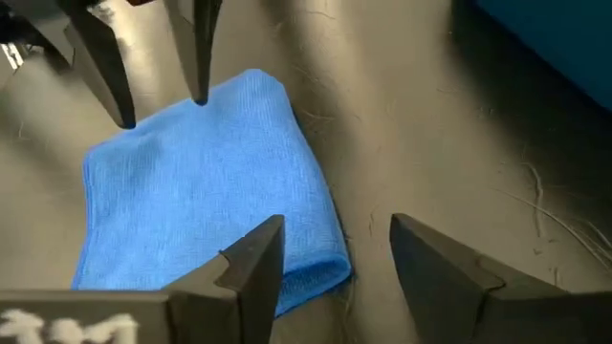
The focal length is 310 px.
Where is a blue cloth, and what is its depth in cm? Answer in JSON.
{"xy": [211, 168], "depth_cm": 18.7}
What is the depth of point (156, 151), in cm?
21.1
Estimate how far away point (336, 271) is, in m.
0.136
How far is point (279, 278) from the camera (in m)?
0.094
